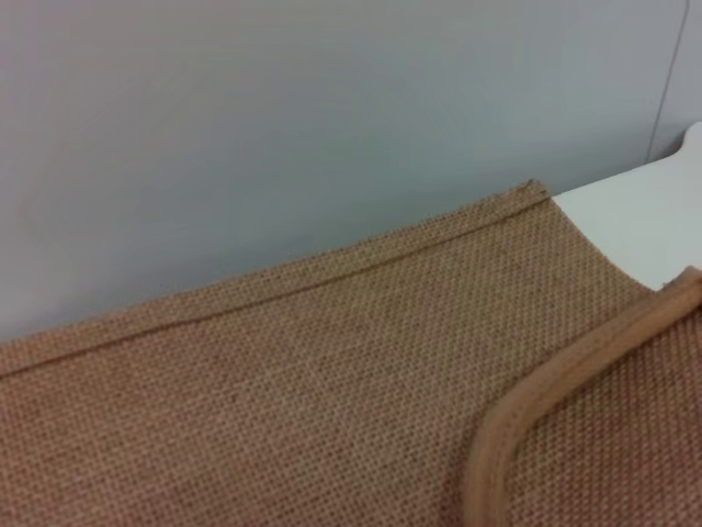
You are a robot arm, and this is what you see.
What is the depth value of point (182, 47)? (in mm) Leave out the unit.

264

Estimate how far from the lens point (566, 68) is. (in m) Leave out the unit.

0.361

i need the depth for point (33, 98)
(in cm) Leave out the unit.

25.0

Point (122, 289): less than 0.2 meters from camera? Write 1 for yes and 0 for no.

0

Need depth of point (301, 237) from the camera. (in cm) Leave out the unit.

33.9

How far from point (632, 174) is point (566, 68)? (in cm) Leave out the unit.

7.4

